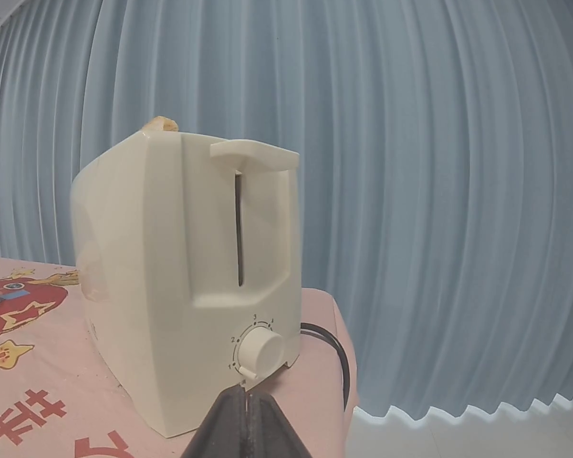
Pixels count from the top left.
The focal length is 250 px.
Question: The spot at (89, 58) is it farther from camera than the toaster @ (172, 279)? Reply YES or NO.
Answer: YES.

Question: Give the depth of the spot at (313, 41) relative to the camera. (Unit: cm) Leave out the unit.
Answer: 76.7

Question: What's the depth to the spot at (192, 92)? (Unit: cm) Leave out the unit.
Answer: 82.1

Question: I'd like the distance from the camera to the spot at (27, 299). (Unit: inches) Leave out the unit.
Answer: 9.6

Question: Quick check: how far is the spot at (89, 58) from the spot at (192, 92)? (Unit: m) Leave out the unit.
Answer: 0.738

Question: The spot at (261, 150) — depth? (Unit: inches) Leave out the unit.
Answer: 4.3

